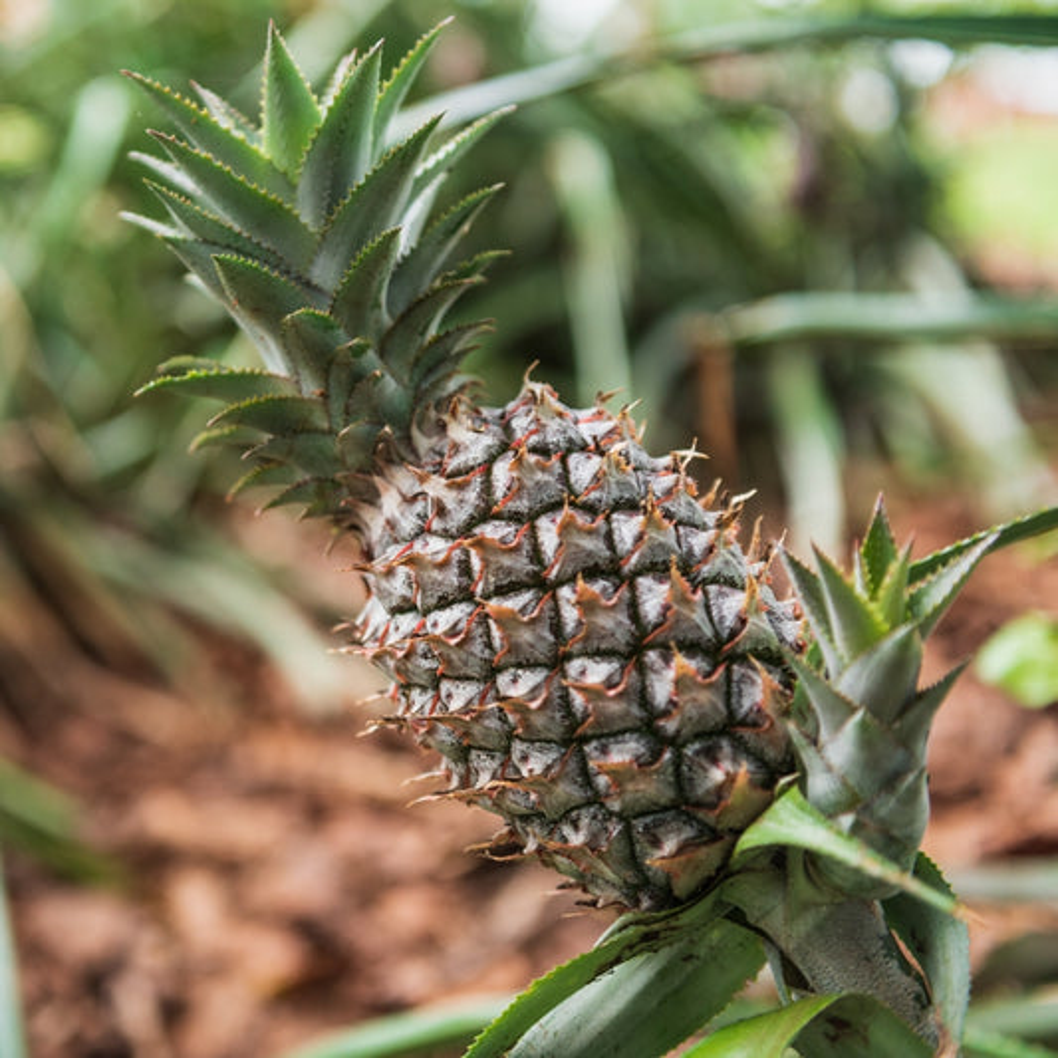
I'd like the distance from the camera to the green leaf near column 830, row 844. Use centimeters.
34.2
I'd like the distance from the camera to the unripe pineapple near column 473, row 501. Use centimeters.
41.3
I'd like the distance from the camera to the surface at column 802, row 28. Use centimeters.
51.6
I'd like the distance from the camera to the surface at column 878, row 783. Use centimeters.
36.3
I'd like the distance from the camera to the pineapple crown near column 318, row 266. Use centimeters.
43.6
